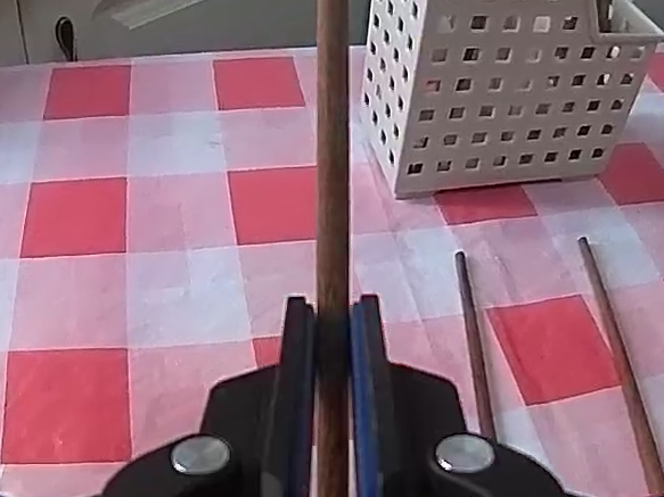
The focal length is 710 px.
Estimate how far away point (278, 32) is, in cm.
77.7
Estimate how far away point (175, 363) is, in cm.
29.7
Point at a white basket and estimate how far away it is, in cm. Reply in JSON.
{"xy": [497, 80], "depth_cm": 35.4}
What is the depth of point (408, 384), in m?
0.098
